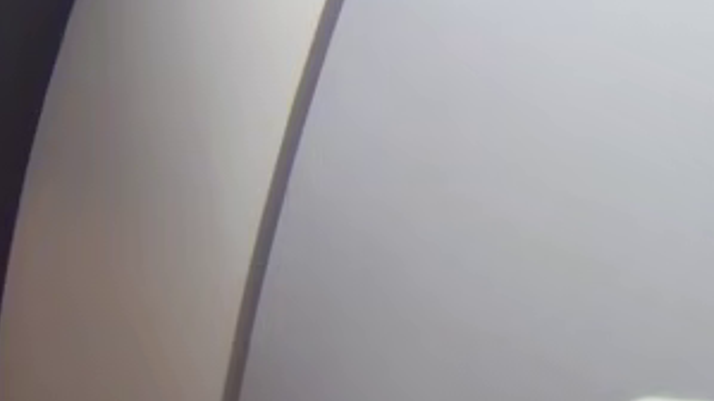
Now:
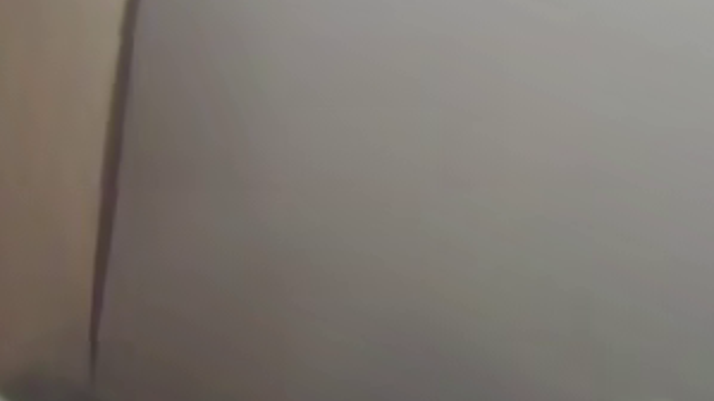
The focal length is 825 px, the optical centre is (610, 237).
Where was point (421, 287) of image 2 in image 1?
out of view
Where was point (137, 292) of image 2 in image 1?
out of view
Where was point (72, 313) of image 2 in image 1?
out of view
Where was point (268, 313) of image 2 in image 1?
out of view
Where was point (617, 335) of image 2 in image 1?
out of view
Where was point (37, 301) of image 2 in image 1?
out of view
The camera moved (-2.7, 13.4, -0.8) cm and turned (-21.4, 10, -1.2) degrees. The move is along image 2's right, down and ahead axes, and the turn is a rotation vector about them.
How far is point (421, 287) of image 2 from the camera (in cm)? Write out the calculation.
Same point in image 1: out of view, so can't triangulate
Depth by eye ≈ 78.1 cm
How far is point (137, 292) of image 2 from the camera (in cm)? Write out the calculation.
Same point in image 1: out of view, so can't triangulate
Depth by eye ≈ 86.3 cm
